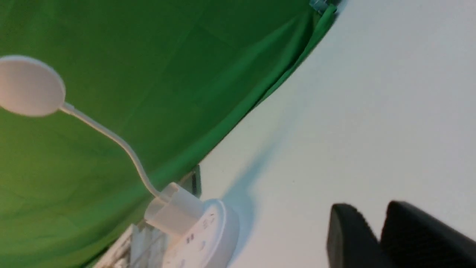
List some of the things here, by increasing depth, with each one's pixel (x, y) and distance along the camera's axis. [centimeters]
1. white desk lamp: [205, 235], 45.7 cm
2. green curtain: [172, 78], 61.6 cm

